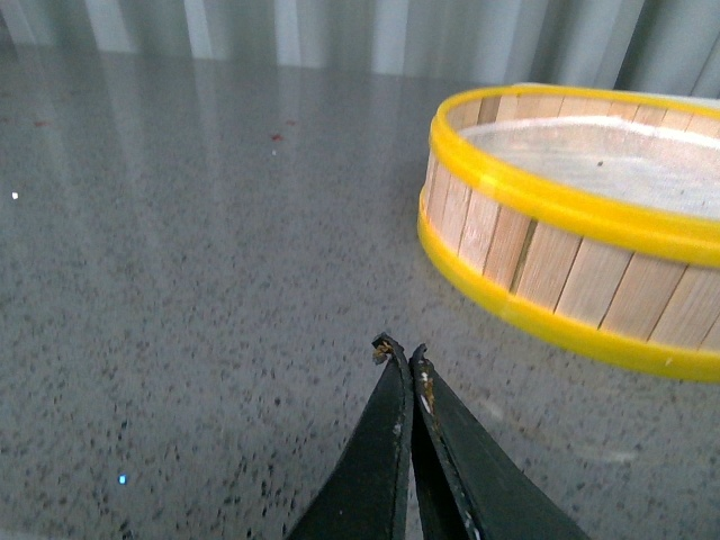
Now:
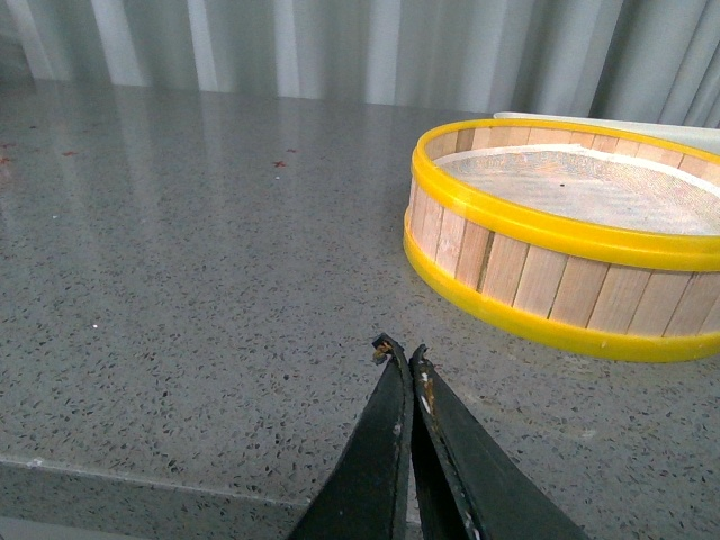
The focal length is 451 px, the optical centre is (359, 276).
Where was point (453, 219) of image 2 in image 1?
[484, 204]
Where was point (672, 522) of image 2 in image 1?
out of view
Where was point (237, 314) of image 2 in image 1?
[221, 317]
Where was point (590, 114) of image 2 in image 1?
[616, 86]
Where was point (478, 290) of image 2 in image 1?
[512, 291]
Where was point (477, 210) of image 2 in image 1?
[516, 194]
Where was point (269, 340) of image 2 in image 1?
[258, 351]
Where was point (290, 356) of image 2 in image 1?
[283, 372]
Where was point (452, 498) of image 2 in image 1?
on the gripper
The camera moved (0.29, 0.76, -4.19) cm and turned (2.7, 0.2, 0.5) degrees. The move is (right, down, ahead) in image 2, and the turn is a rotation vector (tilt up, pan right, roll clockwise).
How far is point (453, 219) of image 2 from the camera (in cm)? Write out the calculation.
Match in image 1: (484, 204)
Lens distortion: small
With the camera's turn undone = (484, 204) rotated by (-2.7, -0.2, -0.5) degrees = (481, 225)
Shift in x = 481 - 453 = 28 px
Pixels from centre = 481 - 359 = 122 px
Depth = (focal length * move right - pixels from centre * move ahead) / shift = (451 * 0.29 - 122 * (-4.19)) / 28 = (130.79 - (-511.18)) / 28 = 641.97 / 28 = 22.9 cm
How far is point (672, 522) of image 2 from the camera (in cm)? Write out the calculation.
Match in image 1: out of view, so can't triangulate
Depth: about 15.0 cm
